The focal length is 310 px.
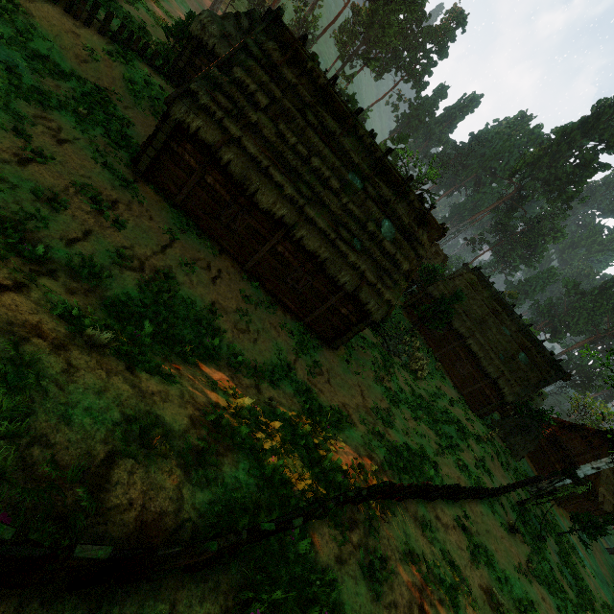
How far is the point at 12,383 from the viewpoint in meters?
3.39

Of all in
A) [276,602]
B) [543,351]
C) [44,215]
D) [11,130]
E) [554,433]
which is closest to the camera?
[276,602]

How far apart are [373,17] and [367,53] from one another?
487cm

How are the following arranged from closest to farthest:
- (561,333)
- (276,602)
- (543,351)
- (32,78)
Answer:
(276,602) → (32,78) → (543,351) → (561,333)

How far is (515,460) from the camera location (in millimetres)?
25531

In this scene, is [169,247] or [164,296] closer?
[164,296]

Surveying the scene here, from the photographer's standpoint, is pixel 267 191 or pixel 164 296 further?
pixel 267 191

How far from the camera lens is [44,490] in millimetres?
3115

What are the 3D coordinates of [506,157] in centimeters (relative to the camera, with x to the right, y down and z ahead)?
(4900, -3672, 7556)

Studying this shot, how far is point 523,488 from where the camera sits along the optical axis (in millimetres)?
20516

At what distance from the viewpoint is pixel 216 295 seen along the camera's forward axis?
11695 millimetres

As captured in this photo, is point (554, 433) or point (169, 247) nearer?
point (169, 247)

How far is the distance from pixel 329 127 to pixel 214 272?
26.9 ft

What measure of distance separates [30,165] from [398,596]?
48.3 feet

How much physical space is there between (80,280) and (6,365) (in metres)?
5.30

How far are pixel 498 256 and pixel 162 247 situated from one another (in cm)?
8010

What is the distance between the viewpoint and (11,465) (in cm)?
302

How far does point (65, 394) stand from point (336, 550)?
5827 millimetres

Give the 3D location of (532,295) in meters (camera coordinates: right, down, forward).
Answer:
(56.25, -2.75, 76.44)

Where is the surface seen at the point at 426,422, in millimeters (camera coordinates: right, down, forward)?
(6991, 6766, 17969)

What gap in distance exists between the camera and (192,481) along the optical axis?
4.53 m

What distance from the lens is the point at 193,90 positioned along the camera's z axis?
11.2m

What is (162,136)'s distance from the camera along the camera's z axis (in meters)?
11.7
